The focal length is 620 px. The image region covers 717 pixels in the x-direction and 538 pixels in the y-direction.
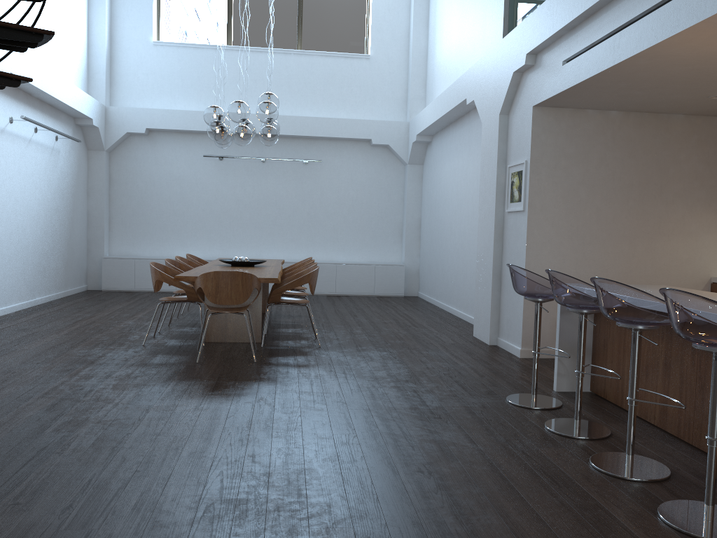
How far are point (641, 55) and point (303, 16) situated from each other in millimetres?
9105

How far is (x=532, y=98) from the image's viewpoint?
241 inches

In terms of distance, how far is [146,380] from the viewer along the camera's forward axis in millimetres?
4884

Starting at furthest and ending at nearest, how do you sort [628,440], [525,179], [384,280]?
[384,280] > [525,179] > [628,440]

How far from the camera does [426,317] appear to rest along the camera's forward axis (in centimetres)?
904

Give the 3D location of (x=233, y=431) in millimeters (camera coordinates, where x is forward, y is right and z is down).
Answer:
(3719, -749, 971)

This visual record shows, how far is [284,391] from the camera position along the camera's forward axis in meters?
4.68

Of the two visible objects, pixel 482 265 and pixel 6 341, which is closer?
pixel 6 341

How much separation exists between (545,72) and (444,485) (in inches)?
167

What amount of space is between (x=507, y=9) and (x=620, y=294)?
465cm

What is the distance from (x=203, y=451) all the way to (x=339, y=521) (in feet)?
3.55

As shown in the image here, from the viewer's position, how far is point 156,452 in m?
3.32

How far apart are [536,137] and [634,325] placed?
3356mm

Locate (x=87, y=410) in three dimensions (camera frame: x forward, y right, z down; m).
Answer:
(4.05, -1.76, 0.92)

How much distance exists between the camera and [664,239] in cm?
635

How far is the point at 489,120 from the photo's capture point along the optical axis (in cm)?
710

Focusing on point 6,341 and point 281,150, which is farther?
point 281,150

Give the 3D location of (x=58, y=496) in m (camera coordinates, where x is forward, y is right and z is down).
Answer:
(2.76, -1.33, 1.01)

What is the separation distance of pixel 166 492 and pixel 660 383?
3084mm

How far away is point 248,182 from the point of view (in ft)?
39.1

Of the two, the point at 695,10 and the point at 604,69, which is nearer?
the point at 695,10

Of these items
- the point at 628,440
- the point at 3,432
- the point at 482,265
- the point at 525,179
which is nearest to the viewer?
the point at 628,440

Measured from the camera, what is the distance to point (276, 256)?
39.6ft
